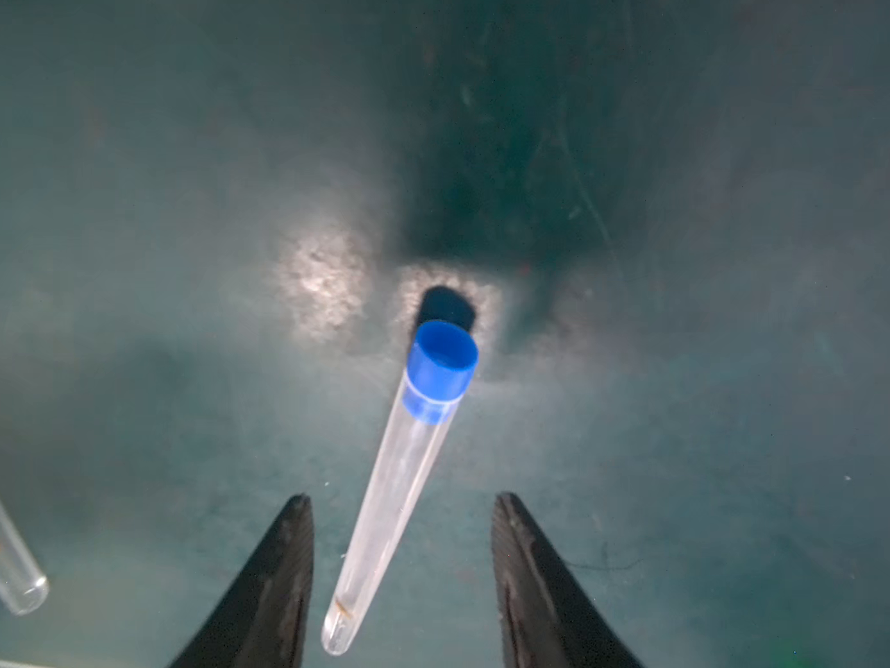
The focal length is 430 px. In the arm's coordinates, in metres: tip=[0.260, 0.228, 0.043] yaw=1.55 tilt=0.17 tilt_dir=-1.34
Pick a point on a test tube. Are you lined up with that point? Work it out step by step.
Test tube: at (443, 357)
Going straight down, the gripper lands at: (414, 419)
Offset right in the picture: about 0.006 m
Offset up in the picture: about 0.024 m
Picture right, in the arm's axes = (cos(yaw), sin(yaw)) = (cos(1.55), sin(1.55)) = (0.021, 1.000)
Picture up, in the arm's axes = (-sin(yaw), cos(yaw)) = (-1.000, 0.021)
Move = offset right * picture right + offset up * picture up = 0.006 * (0.021, 1.000) + 0.024 * (-1.000, 0.021) = (-0.024, 0.007) m
Goal = tip + move = (0.260, 0.228) + (-0.024, 0.007) = (0.236, 0.235) m
Distance to move = sqrt((-0.024)^2 + 0.007^2) = 0.025 m
Lined up (within 0.02 m)? 0.025 >= 0.02, so no
